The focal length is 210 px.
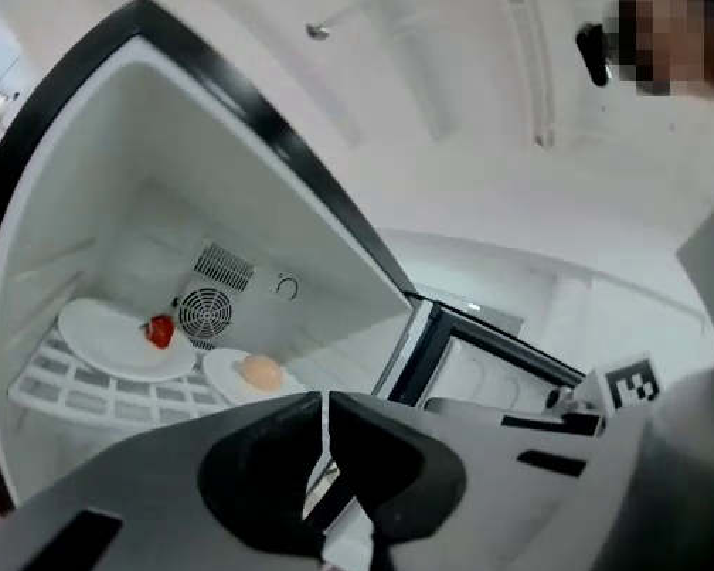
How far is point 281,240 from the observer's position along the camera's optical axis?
0.233 metres

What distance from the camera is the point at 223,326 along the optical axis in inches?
11.26

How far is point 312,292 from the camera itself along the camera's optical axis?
40.1cm

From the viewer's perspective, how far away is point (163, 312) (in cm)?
21.5

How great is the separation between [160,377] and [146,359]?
30 millimetres

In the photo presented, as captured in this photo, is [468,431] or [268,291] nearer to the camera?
[468,431]

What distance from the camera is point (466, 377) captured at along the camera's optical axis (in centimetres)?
26.3

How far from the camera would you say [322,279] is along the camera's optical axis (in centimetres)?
34.9

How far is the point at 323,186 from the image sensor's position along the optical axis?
129 mm

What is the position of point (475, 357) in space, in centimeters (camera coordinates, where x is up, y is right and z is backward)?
(-9.5, 16.1, -26.8)

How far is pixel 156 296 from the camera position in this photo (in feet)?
0.675

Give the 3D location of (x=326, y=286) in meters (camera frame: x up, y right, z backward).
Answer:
(-0.002, -0.055, -0.382)

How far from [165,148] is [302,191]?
0.372 feet

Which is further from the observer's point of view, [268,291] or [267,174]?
[268,291]

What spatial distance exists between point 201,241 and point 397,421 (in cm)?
29.9

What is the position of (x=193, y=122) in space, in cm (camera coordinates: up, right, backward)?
(8.7, -8.2, -7.6)

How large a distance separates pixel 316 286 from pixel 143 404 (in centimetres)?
32.1

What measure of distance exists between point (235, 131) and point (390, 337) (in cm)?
28.9

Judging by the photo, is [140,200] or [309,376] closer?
[140,200]

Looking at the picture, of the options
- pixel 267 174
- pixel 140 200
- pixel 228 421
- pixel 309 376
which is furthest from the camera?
pixel 309 376

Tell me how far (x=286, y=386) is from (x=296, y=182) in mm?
287

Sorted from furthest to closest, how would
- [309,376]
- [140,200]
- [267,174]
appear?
1. [309,376]
2. [140,200]
3. [267,174]

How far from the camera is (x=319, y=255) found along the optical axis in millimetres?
229
